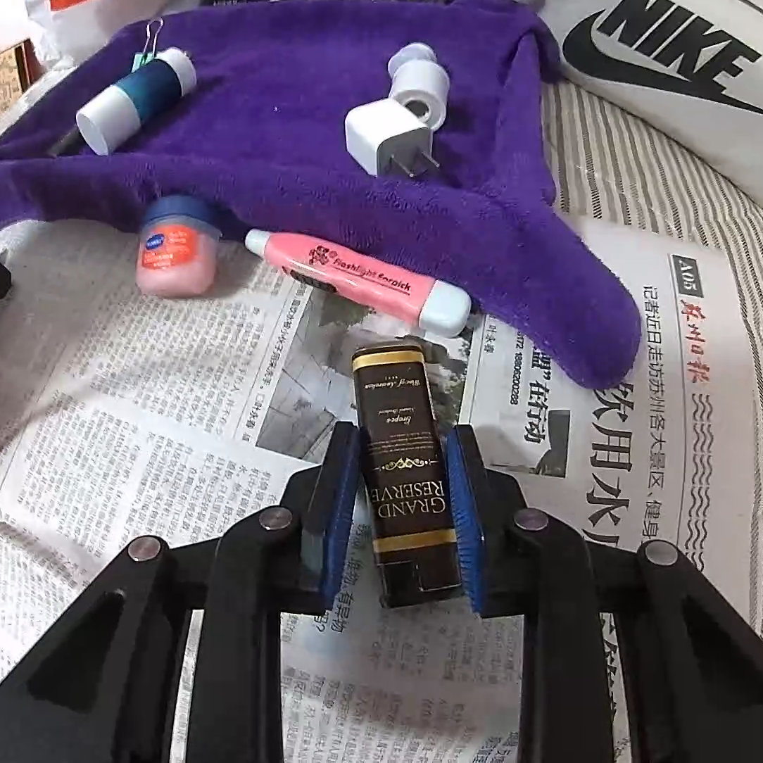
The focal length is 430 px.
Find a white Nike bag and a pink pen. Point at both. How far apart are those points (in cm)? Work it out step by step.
White Nike bag: pixel (693, 11), depth ≈ 14.8 cm
Pink pen: pixel (438, 307), depth ≈ 14.1 cm
Offset in the image plane ≈ 22.3 cm
Depth offset = 14.8 − 14.1 = 0.7 cm
Distance = √(offset in the image plane² + depth offset²) = √(22.3² + 0.7²) = 22.3 cm
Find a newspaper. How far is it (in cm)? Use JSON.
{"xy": [118, 414], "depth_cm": 12.7}
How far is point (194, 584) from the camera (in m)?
0.062
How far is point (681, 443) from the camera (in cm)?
12.3
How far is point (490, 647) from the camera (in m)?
0.092
